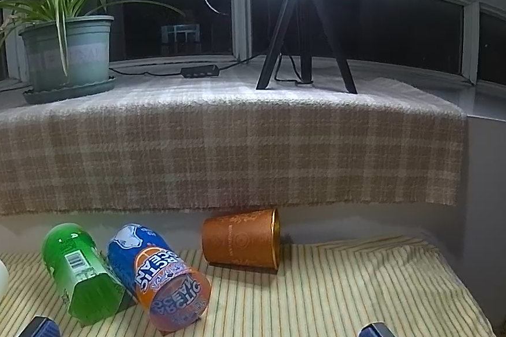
how wide would u say the orange paper cup located at (239, 238) is
(in cm) 5.8 centimeters
Before I go further, how long is the orange paper cup located at (239, 238) (cm)? 8.8 centimeters
Can you tell me which is farther away, the orange paper cup located at (239, 238) or the green can? the orange paper cup
